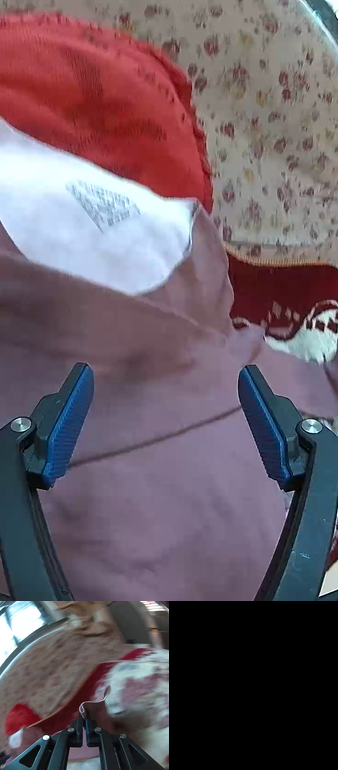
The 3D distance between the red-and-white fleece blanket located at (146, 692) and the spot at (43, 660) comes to 49.8 cm.
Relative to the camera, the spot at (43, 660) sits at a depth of 42.2 cm.
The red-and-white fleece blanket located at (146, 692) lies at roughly 13.7 cm from the camera.
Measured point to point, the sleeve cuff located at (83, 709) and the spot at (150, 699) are 13.6 cm apart.
